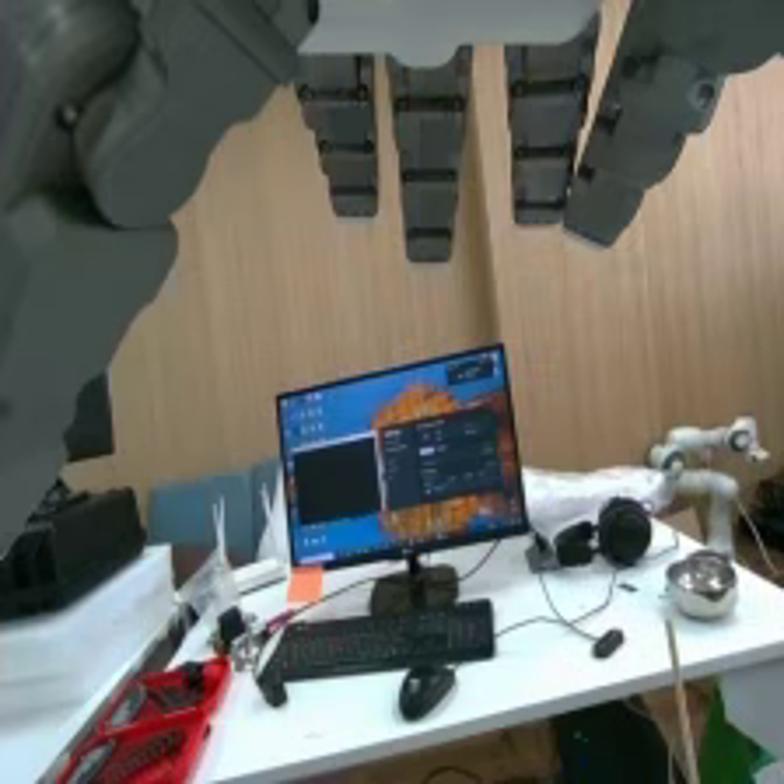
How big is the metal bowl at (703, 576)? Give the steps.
Real size ≈ 11.2 cm
Endpoints: (703, 551), (703, 617)
Size in pixels = 617 - 551 = 66 px
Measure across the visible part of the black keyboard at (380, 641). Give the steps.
Real size ≈ 43.0 cm
Endpoints: (276, 654), (491, 629)
Size in pixels = √((491 - 276)² + (654 - 629)²) = 216 px
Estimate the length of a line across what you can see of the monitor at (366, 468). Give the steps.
Real size ≈ 54.1 cm
Endpoints: (285, 479), (517, 449)
Size in pixels = √((517 - 285)² + (479 - 449)²) = 234 px
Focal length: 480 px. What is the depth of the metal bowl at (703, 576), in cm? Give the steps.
Depth = focal length · real size / size in pixels = 480 · 11.2 / 66 = 81.5 cm
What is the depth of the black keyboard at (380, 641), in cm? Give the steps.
Depth = focal length · real size / size in pixels = 480 · 43.0 / 216 = 95.6 cm
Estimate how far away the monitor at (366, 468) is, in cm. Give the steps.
Depth = focal length · real size / size in pixels = 480 · 54.1 / 234 = 111.0 cm
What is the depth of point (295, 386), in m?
2.88
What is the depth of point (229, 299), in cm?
286.6
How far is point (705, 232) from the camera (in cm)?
282.3
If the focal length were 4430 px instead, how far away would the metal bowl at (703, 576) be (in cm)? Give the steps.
Depth = focal length · real size / size in pixels = 4430 · 11.2 / 66 = 751.8 cm
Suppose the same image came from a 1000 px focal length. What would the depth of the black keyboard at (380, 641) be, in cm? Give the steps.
Depth = focal length · real size / size in pixels = 1000 · 43.0 / 216 = 199.1 cm
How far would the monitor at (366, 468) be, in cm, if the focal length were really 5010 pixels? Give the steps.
Depth = focal length · real size / size in pixels = 5010 · 54.1 / 234 = 1158.3 cm
